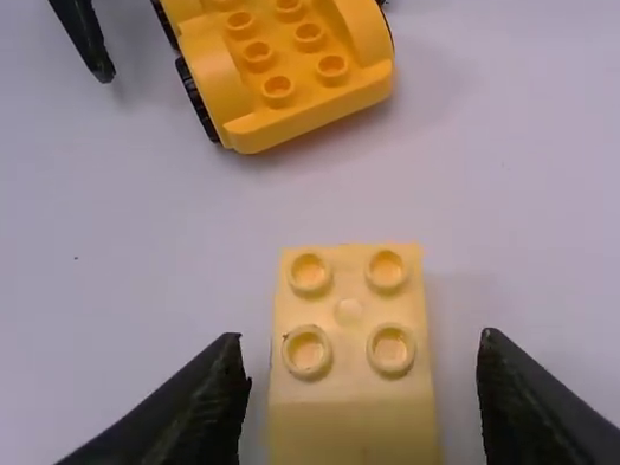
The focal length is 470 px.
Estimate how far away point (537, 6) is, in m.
0.177
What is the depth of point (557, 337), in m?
0.110
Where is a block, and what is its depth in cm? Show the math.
Pixel: (350, 394)
Opposite edges: (271, 354), (430, 354)
Span in pixels = 430 − 271 = 159 px
True span ≈ 3.1 cm
Distance from the camera = focal length × true span ÷ span in pixels = 470 × 3.1 ÷ 159 = 9.2 cm
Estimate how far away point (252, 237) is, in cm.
12.9
